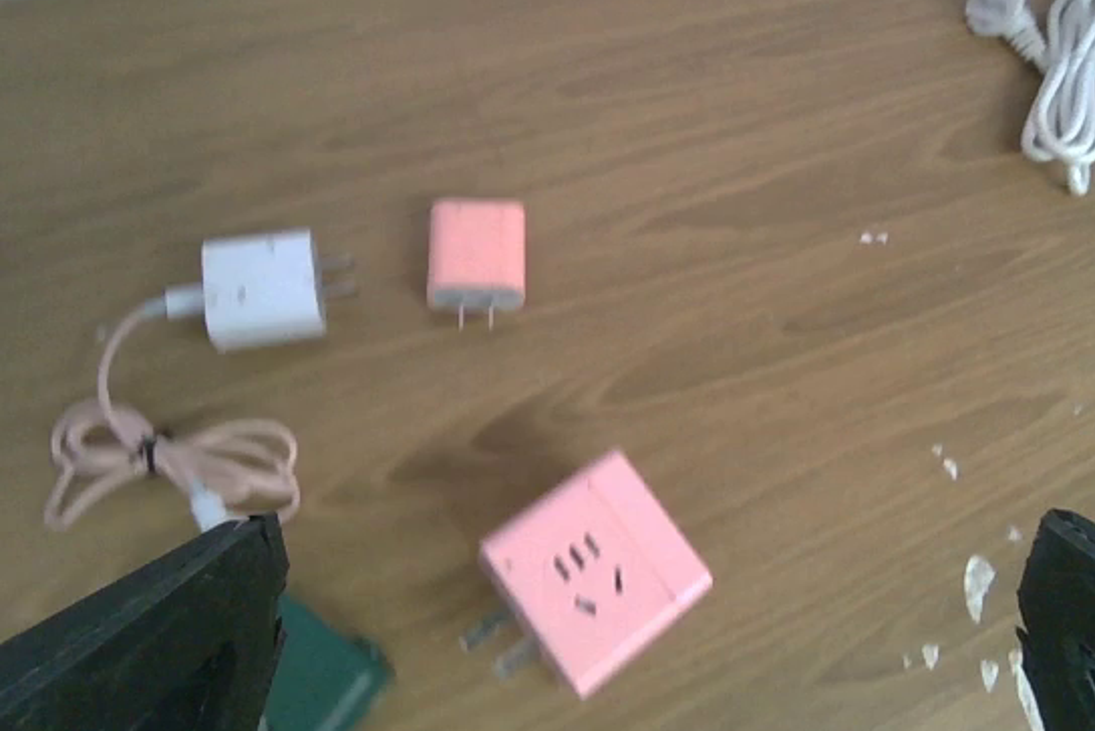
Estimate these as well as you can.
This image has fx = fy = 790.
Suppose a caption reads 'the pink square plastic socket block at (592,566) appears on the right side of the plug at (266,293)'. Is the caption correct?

Yes.

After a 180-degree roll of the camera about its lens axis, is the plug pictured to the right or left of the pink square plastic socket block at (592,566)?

Right.

